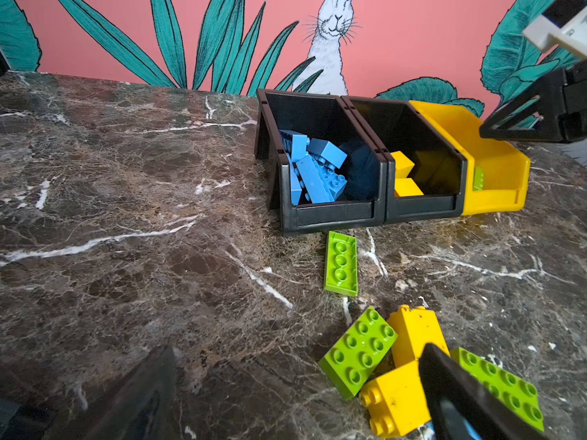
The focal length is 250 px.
Operator: Which side of the yellow brick at (404, 164) is its far side from the gripper, left or right, as the camera sees it?
Robot: right
Operator: After a quarter turn clockwise of the image, which of the yellow brick at (404, 164) or the green brick at (349, 362) lies closer to the left edge?
Robot: the green brick
Operator: Suppose a leash fixed at the camera lets a toy go as far as the blue lego at (295, 141) at most. Could the toy get to the green brick at (349, 362)?
Robot: yes
Operator: Using screen coordinates where y increases downward, is the dy needed to move a cursor from the yellow brick at (404, 164) to the green brick at (349, 362) negative or positive?
Robot: positive
Operator: Moving straight at a fixed speed, which of the green brick at (349, 362) or the blue lego at (295, 141) would take the camera fewer seconds to touch?
Robot: the green brick
